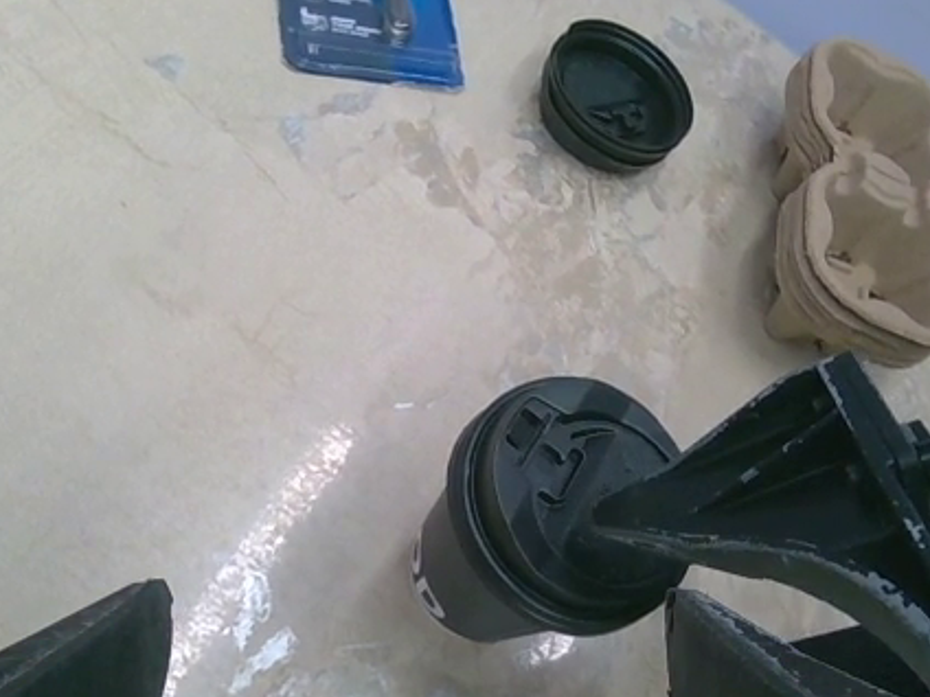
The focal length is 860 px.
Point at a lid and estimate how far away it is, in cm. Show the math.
Position in the image: (566, 439)
Edge pixels: (573, 377), (582, 613)
Size in pixels = sqrt((582 - 573)**2 + (613 - 377)**2) = 236 px
True size ~ 8.1 cm
Depth = focal length * true size / size in pixels = 860 * 8.1 / 236 = 29.5 cm
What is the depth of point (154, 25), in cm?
43.8
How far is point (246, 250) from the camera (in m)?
0.41
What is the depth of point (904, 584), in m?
0.19
